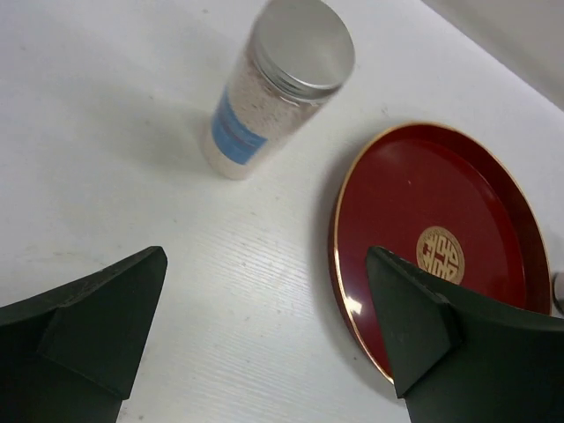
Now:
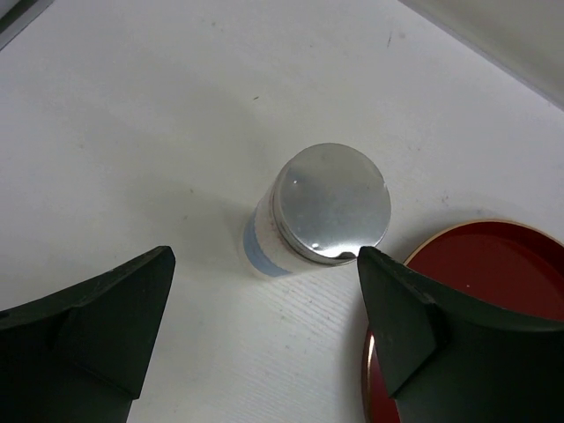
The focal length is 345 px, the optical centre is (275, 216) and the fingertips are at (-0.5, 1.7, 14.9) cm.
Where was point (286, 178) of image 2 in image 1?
[263, 21]
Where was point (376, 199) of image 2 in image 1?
[342, 42]
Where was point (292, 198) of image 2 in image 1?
[270, 36]
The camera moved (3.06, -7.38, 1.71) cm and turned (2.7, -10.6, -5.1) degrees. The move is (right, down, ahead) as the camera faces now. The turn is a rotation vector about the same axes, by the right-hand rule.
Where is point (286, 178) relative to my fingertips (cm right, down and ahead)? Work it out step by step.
Match in image 1: (263, 21)
Lens distortion: small
Without the rotation = (263, 21) rotated by (-2.7, 10.6, 5.1) degrees = (343, 42)
Shift in y = 42 - 178 = -136 px
Pixels from centre = 42 - 216 = -174 px
Depth = (focal length × move down - pixels from centre × move ahead) / shift = (345 × (-7.38) - (-174) × 1.71) / (-136) = (-2546.1 - (-297.54)) / (-136) = -2248.56 / (-136) = 16.5 cm
Right of the camera = (x - centre x) × depth / focal length = (286 - 275) × 16.5 / 345 = 0.5 cm
Down from the camera = (y - centre y) × depth / focal length = (178 - 216) × 16.5 / 345 = -1.8 cm
Offset = (right, down, depth) - fingertips = (0.5, -1.8, 16.5) - (-0.5, 1.7, 14.9) = (1.0, -3.5, 1.6) cm
Would the fingertips close on that exact spot? no
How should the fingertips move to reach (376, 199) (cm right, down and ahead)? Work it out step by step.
Match in image 1: (342, 42)
Lens distortion: small
Without the rotation = (342, 42) rotated by (-2.7, 10.6, 5.1) degrees = (425, 62)
Shift in y = 62 - 199 = -137 px
Pixels from centre = 62 - 216 = -154 px
Depth = (focal length × move down - pixels from centre × move ahead) / shift = (345 × (-7.38) - (-154) × 1.71) / (-137) = (-2546.1 - (-263.34)) / (-137) = -2282.76 / (-137) = 16.7 cm
Right of the camera = (x - centre x) × depth / focal length = (376 - 275) × 16.7 / 345 = 4.9 cm
Down from the camera = (y - centre y) × depth / focal length = (199 - 216) × 16.7 / 345 = -0.8 cm
Offset = (right, down, depth) - fingertips = (4.9, -0.8, 16.7) - (-0.5, 1.7, 14.9) = (5.4, -2.5, 1.8) cm
Would the fingertips close on that exact spot? no
